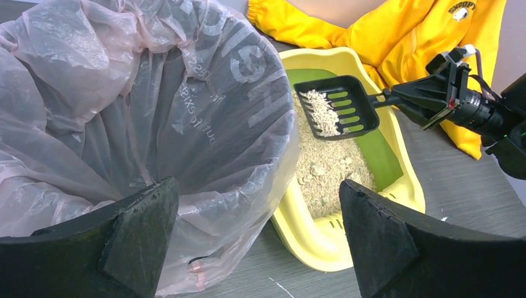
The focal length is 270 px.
- To tow the black slotted scoop at 353,105 toward the nearer side edge of the picture, do you pull it left?
= no
- Suppose a robot must pull the bag at 145,88, not push it, so it lines up with the image centre. Which side of the bag at 145,88 should the gripper hold, right or left?
= right
